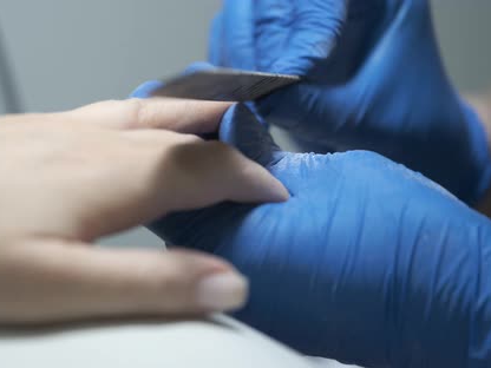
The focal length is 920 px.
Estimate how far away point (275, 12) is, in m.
0.484
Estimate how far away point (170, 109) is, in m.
0.391
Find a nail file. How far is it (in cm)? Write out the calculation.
Location: (224, 85)
Edges: (152, 92), (300, 80)
Apparent span = √((300 - 152)² + (92 - 80)²) = 148 px
Actual span ≈ 5.5 cm
Distance from the camera = focal length × actual span / apparent span = 920 × 5.5 / 148 = 34.2 cm
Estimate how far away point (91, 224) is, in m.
0.314
